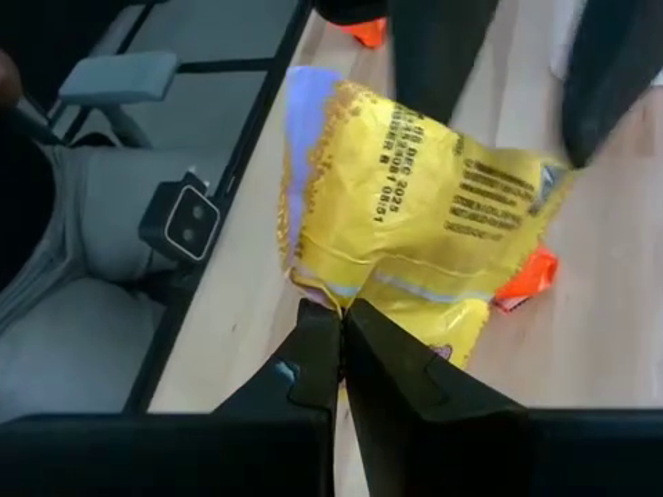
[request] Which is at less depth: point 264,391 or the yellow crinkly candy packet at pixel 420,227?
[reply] point 264,391
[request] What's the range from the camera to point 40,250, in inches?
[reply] approximately 23.6 in
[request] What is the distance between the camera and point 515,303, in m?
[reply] approximately 0.247 m
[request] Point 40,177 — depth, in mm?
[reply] approximately 619 mm
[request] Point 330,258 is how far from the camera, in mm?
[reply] approximately 100 mm
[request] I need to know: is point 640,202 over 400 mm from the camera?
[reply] no
